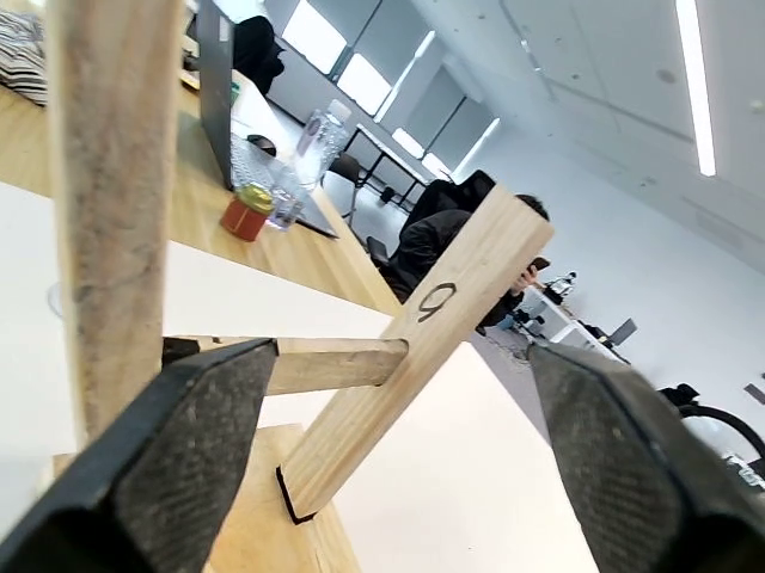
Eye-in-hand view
As for the small jar at pixel x=245, y=215 and the wooden leg at pixel x=473, y=269, the farther away is the small jar.
At full length, the small jar at pixel x=245, y=215 measures close to 7.5 cm.
